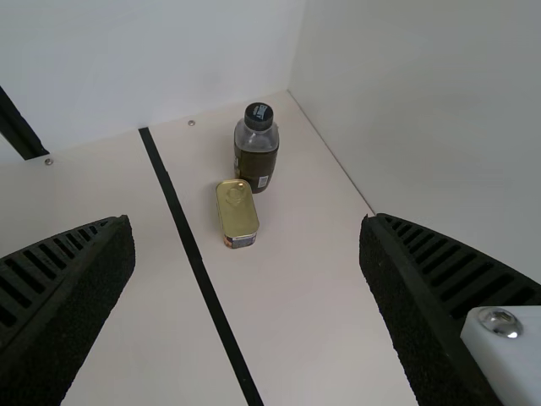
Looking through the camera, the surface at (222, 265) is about 51 centimetres away.
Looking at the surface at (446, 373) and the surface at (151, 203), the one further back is the surface at (151, 203).
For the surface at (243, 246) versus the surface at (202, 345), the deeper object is the surface at (243, 246).
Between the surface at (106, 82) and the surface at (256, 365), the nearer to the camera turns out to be the surface at (256, 365).
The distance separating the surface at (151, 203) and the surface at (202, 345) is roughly 24 centimetres.
